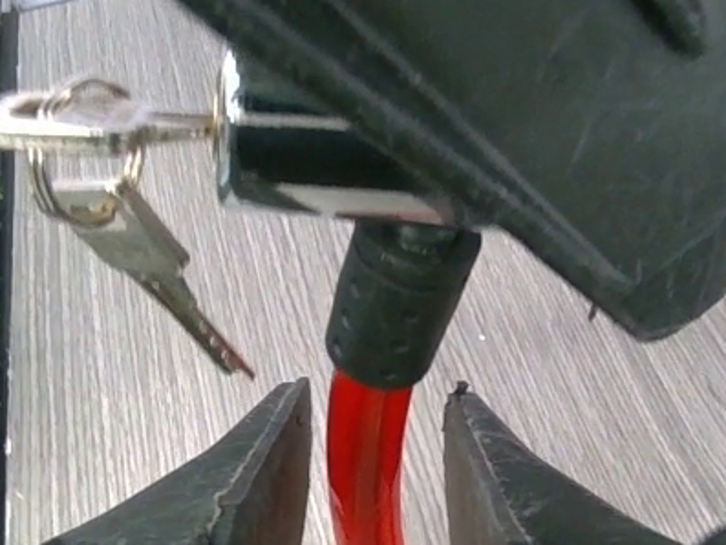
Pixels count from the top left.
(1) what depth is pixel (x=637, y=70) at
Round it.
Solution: Approx. 3 in
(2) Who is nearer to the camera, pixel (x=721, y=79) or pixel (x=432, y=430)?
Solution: Pixel (x=721, y=79)
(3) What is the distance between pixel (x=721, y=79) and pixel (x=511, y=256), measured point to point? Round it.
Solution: Approx. 10 in
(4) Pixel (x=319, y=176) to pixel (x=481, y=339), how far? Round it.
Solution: Approx. 9 in
